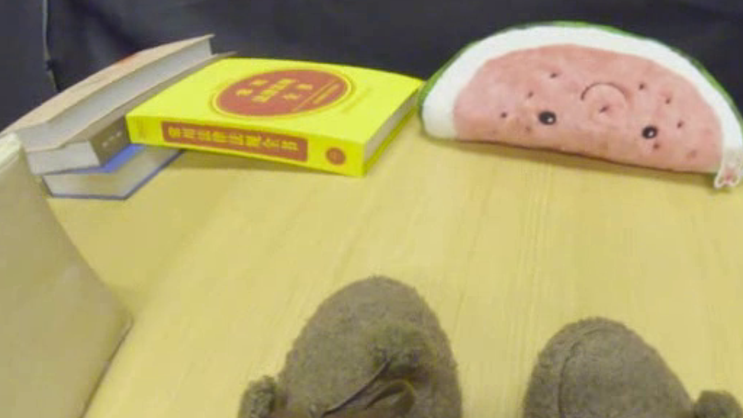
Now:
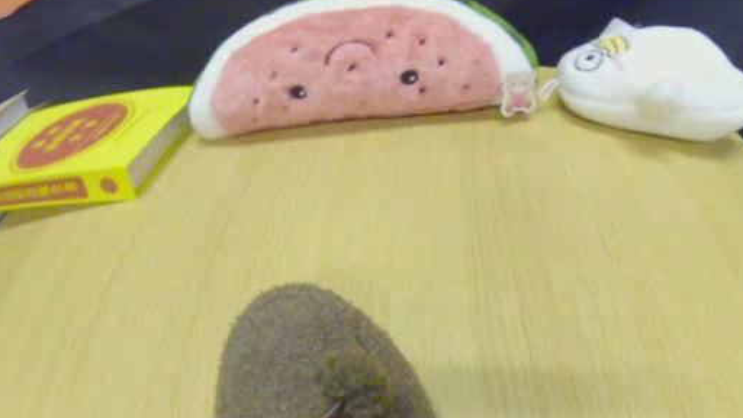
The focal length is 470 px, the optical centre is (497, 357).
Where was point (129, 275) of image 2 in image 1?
[370, 257]
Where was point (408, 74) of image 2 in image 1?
[649, 129]
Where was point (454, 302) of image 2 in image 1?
[702, 356]
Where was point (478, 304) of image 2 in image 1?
[719, 360]
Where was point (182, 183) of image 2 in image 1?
[410, 174]
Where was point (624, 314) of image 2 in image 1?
out of view
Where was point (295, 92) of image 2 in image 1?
[544, 117]
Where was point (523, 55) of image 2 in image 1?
[740, 133]
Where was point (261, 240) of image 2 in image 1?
[523, 258]
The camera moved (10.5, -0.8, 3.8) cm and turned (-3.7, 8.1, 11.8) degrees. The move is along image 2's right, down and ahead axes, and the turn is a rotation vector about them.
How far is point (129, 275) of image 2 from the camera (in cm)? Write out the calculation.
In image 1: (370, 257)
Lens distortion: too large to triangulate
Depth by eye: about 23.2 cm
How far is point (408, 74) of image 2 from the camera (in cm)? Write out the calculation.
In image 1: (649, 129)
Lens distortion: too large to triangulate
Depth by eye: about 30.6 cm
